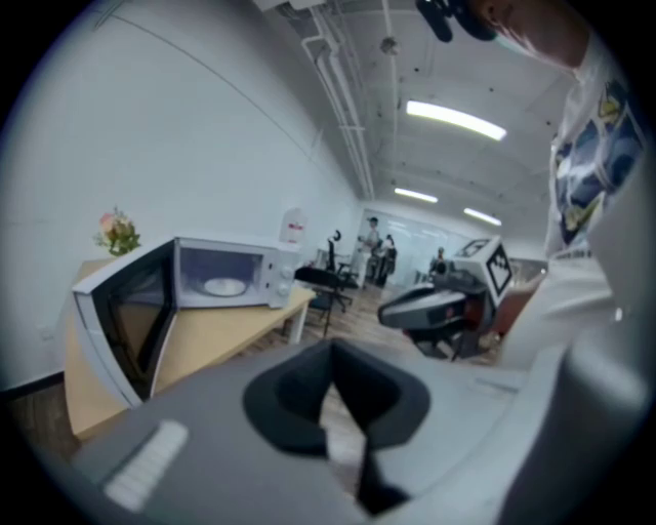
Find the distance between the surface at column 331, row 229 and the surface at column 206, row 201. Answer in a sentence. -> I'd say 2.80 m.
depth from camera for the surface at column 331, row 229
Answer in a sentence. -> That's 3.58 m.
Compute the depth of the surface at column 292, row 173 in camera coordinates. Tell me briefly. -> Maybe 1.83 m.
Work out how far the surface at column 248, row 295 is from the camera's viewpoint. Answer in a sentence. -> I'd estimate 0.56 m.
